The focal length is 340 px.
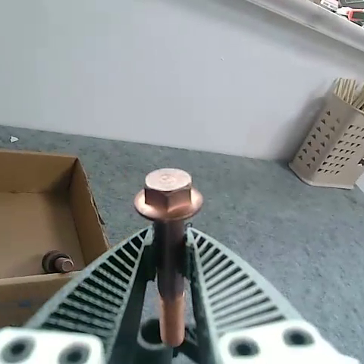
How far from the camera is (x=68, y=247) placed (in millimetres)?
321

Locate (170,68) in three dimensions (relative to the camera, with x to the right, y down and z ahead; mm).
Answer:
(-16, -160, 479)

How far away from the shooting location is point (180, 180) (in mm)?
109

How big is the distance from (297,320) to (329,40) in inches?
23.06

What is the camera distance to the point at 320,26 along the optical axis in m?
0.53

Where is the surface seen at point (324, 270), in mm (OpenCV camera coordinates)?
(187, 116, 449)

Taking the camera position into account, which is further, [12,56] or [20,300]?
[12,56]

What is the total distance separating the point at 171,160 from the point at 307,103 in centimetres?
28.7

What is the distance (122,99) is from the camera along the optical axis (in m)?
0.48

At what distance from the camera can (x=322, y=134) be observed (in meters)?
0.65

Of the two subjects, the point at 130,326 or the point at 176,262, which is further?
the point at 176,262

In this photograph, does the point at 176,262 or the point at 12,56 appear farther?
the point at 12,56

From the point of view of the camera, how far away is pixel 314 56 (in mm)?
569

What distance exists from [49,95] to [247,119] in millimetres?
325

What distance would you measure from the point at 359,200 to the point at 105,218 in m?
0.55

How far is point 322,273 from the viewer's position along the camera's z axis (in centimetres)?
44.2

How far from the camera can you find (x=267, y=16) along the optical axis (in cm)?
48.9
